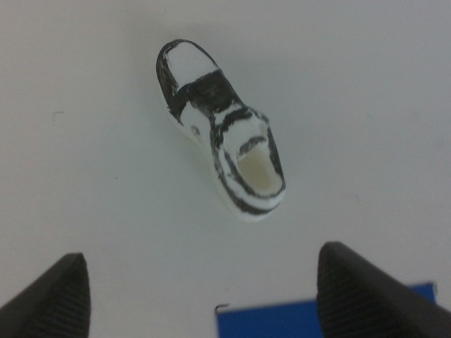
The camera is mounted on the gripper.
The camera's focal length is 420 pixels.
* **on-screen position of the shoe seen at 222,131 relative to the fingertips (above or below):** Above.
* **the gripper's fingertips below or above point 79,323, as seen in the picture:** Above.
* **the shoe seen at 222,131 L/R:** Right.
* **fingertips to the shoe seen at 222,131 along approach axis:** 197 mm.
